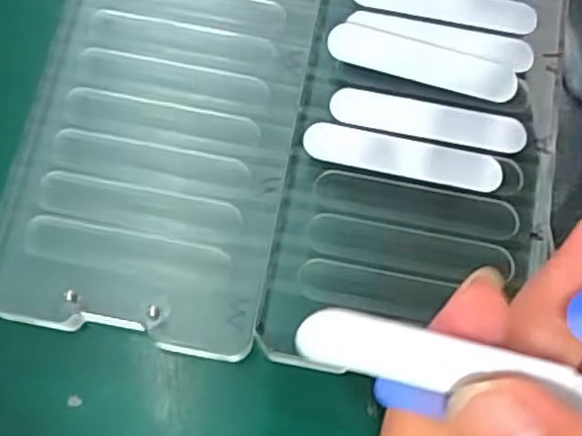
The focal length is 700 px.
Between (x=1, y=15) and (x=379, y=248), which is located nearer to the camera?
(x=379, y=248)

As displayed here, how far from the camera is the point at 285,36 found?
194mm

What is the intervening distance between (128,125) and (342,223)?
0.061 metres

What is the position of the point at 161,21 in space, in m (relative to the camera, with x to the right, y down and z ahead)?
(-0.035, -0.054, 0.194)

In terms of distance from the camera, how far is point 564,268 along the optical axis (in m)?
0.120

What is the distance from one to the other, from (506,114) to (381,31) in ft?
0.133

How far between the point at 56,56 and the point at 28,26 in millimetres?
25

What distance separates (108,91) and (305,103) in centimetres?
5.2

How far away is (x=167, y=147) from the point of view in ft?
0.602

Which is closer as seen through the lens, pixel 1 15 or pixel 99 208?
pixel 99 208

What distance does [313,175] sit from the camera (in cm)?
18.1

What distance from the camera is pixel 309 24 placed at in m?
0.196

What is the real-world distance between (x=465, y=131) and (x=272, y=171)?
0.052 meters

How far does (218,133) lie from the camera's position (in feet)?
0.606

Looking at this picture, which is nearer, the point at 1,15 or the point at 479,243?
the point at 479,243

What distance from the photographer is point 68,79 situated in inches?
7.35

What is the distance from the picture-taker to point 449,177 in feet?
0.599

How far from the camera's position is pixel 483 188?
18.2cm

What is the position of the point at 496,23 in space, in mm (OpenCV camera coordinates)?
(57, -54, 198)

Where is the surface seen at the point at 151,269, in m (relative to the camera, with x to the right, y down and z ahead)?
(-0.034, 0.013, 0.172)

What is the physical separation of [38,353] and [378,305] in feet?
0.282
